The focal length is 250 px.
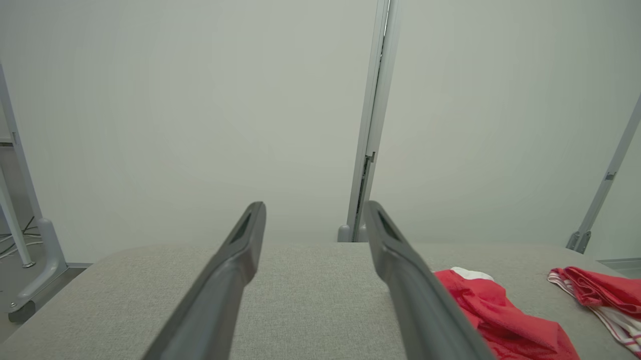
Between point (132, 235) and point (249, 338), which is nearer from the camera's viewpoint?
point (249, 338)

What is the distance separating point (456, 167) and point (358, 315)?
2.295 feet

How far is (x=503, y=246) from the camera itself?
0.574 metres

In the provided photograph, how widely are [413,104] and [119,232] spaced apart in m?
1.006

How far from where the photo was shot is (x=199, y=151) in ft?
2.312

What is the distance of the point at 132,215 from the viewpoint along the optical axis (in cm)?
74.4

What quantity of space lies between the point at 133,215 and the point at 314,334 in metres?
0.737

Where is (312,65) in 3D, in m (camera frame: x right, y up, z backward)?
(-0.022, 0.346, -0.668)

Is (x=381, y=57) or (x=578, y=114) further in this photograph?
(x=578, y=114)

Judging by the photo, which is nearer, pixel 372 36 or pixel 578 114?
pixel 372 36

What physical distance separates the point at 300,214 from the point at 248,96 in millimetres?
393

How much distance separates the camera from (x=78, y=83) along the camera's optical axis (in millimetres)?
582

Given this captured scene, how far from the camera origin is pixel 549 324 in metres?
0.246

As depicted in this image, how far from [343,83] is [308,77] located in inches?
3.93

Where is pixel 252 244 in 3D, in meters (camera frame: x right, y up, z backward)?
(-0.023, -0.018, -0.083)

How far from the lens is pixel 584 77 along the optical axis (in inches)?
30.39

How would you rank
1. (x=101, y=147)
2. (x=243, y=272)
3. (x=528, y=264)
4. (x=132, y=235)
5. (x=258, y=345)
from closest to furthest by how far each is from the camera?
(x=243, y=272) < (x=258, y=345) < (x=528, y=264) < (x=101, y=147) < (x=132, y=235)

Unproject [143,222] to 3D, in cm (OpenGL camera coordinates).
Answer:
(-55.6, -10.1, -75.7)

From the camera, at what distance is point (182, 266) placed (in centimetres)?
40.0

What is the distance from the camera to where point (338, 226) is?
0.853 m

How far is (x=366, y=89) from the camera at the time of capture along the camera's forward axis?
711mm

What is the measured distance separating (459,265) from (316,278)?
0.907ft

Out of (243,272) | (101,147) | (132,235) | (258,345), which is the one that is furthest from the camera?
(132,235)
